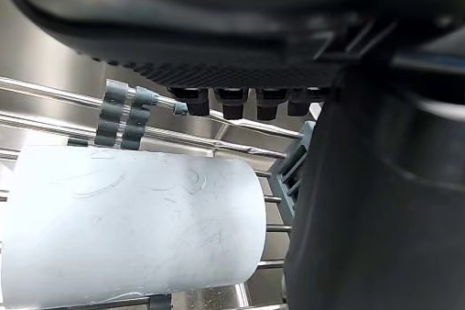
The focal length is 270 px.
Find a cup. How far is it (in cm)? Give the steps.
Position in the image: (131, 228)
Edges: (133, 150), (133, 297)
Size in the image = 297 - 150 = 147 px
Real size ~ 6.4 cm
Depth = focal length * real size / size in the image = 270 * 6.4 / 147 = 11.8 cm
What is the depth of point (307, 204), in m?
0.065
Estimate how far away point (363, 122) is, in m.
0.050
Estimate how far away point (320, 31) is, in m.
0.049
